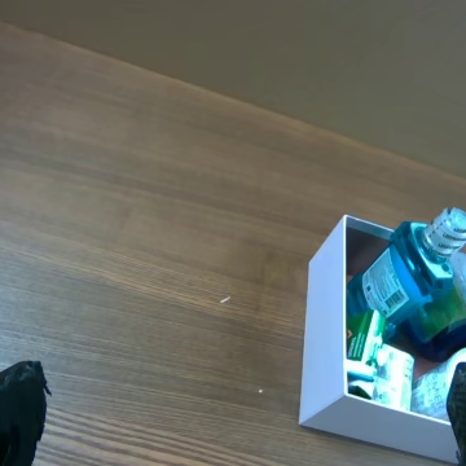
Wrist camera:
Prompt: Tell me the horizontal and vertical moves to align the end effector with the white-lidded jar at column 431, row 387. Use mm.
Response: Right 167 mm / down 222 mm.

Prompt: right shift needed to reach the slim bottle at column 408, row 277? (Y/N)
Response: Y.

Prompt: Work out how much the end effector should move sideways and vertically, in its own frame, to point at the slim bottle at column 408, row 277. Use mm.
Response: Right 145 mm / down 132 mm.

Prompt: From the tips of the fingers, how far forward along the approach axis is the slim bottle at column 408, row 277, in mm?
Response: 257 mm.

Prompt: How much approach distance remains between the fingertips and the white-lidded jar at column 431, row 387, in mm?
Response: 211 mm.

